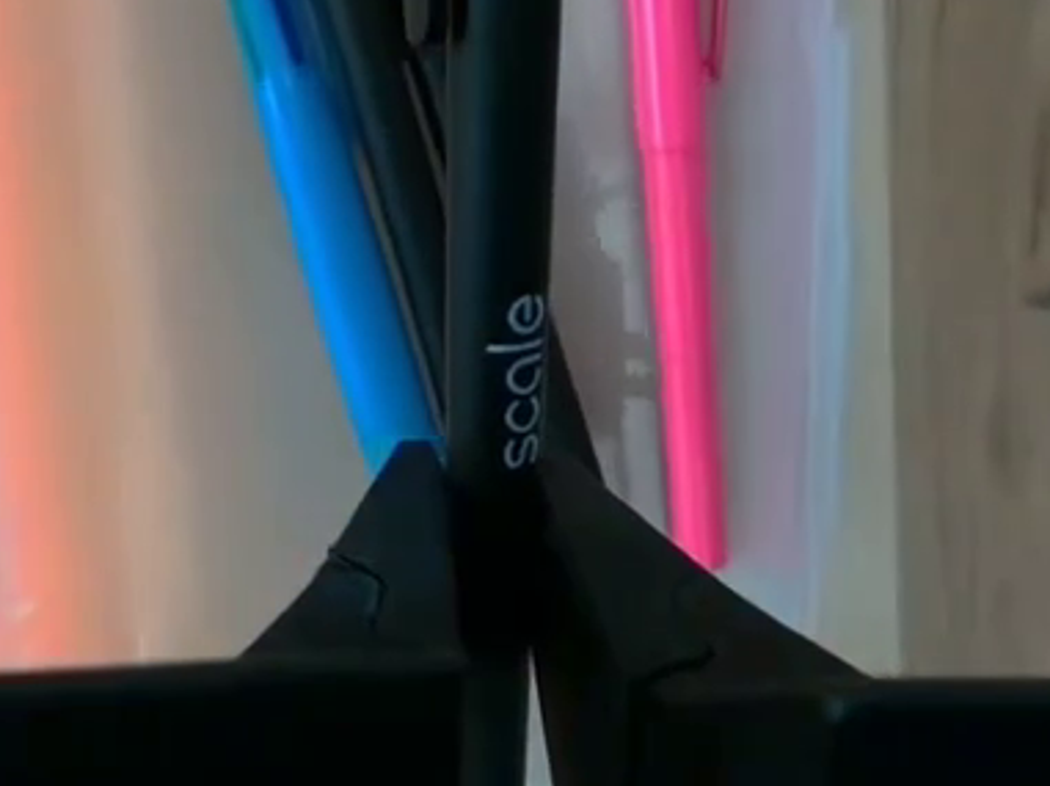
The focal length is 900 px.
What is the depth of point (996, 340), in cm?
15.3
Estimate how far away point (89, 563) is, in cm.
17.7
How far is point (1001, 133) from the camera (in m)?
0.148
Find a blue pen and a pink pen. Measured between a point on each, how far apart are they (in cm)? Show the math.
Blue pen: pixel (359, 313), depth ≈ 15.1 cm
Pink pen: pixel (673, 62), depth ≈ 14.3 cm
Offset across the image ≈ 6.5 cm
Depth offset = 15.1 - 14.3 = 0.8 cm
Straight-line distance = √(offset across the image² + depth offset²) = √(6.5² + 0.8²) = 6.5 cm
